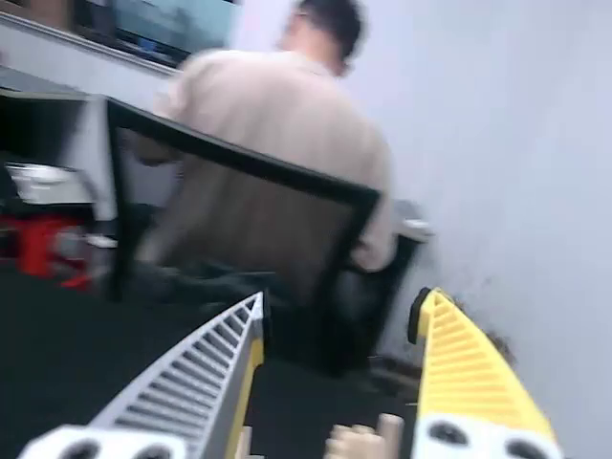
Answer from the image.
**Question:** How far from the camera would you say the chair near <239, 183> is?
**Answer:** about 74.7 centimeters

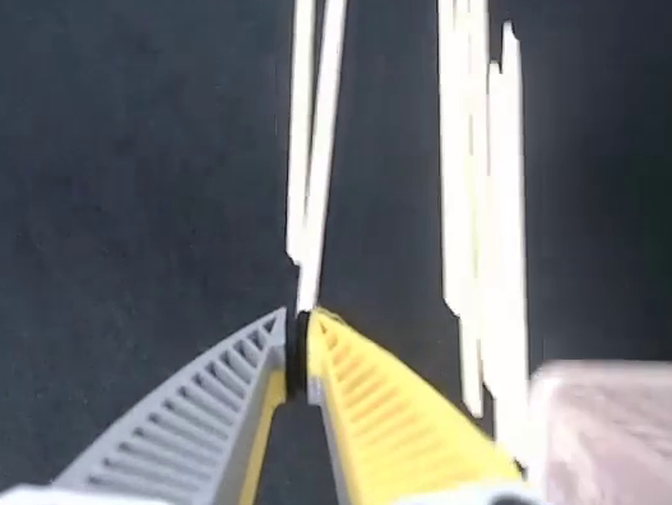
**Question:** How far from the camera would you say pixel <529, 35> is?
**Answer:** about 26.6 centimeters

